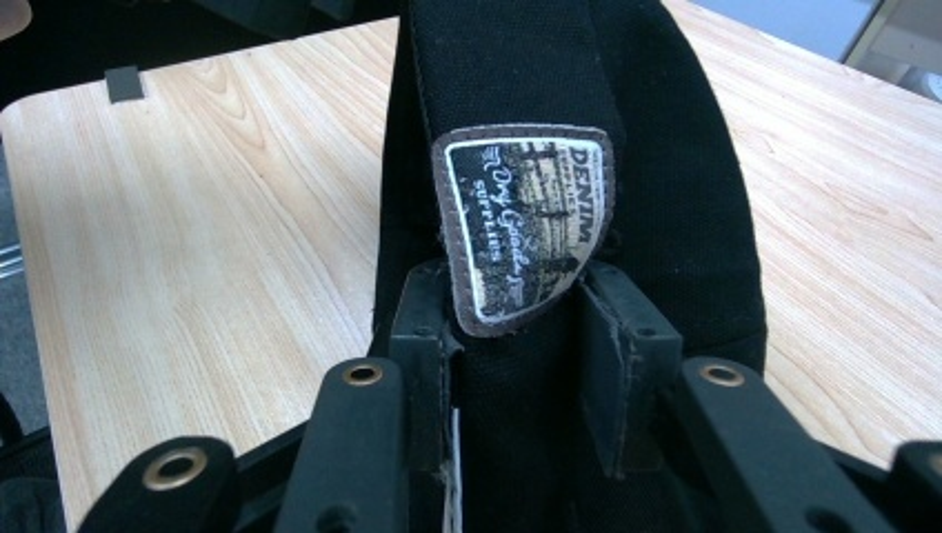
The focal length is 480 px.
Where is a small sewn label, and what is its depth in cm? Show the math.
Position in the image: (525, 176)
Endpoints: (520, 125), (537, 313)
Size in the image = sqrt((537 - 520)**2 + (313 - 125)**2) = 189 px
Real size ~ 3.4 cm
Distance = focal length * real size / size in the image = 480 * 3.4 / 189 = 8.6 cm
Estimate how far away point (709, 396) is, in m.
0.065
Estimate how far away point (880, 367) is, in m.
0.212
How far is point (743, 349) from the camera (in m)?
0.131
